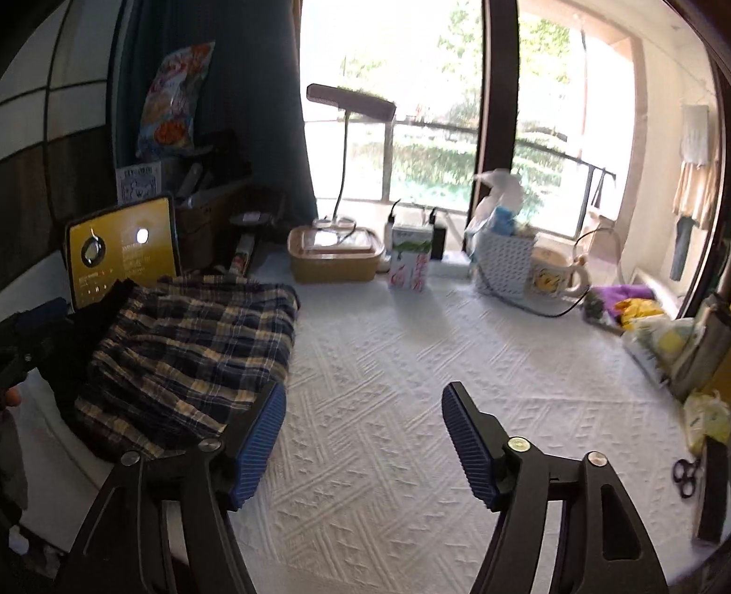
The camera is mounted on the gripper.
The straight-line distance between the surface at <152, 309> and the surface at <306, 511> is 29.0 centimetres.
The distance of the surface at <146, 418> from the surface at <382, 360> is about 26.6 centimetres.
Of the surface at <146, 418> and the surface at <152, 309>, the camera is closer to the surface at <146, 418>.
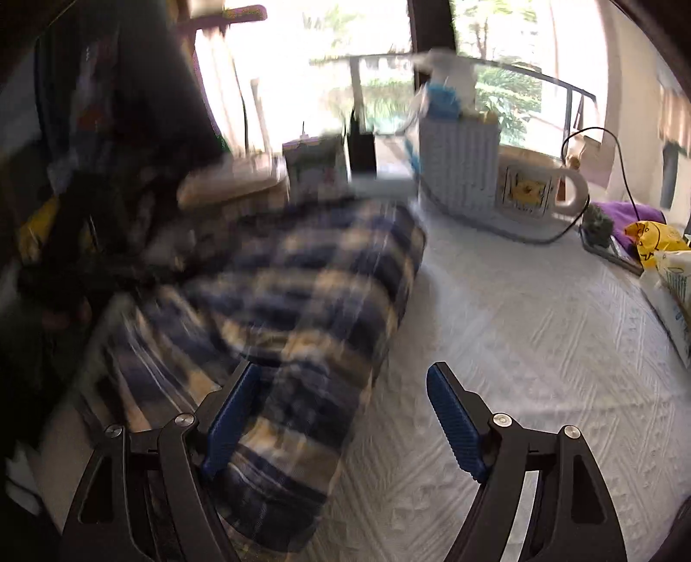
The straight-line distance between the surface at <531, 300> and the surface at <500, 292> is 2.9 centimetres.
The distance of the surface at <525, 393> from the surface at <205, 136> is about 52.2 centimetres.
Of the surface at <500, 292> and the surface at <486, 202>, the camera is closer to the surface at <500, 292>.
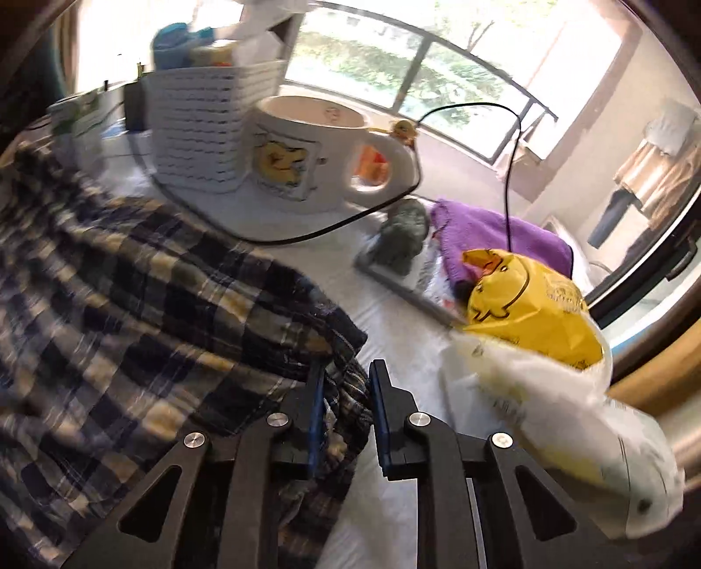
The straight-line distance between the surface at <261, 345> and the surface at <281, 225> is 11.3 centimetres.
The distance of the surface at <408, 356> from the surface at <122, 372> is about 15.5 centimetres.
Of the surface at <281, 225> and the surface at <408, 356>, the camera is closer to the surface at <408, 356>.
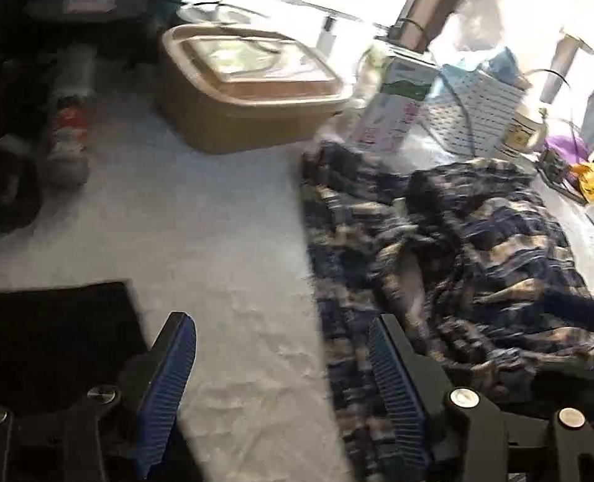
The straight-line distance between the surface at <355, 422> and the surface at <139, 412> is 14.0 centimetres.
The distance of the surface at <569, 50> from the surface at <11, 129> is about 218.1 centimetres.
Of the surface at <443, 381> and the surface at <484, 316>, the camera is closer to the surface at <443, 381>.
